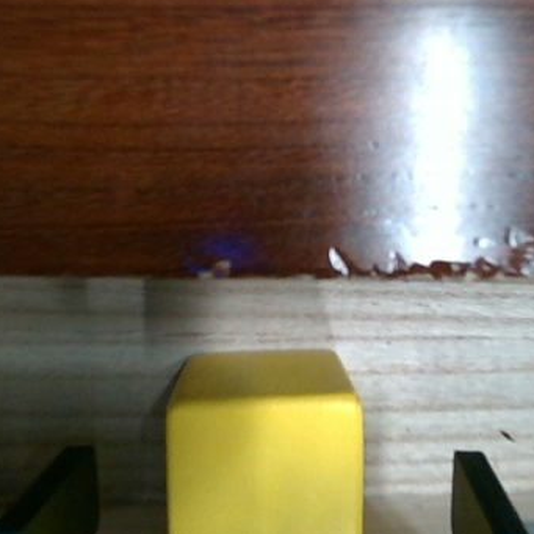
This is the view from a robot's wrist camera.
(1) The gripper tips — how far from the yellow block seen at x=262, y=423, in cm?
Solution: 1.7 centimeters
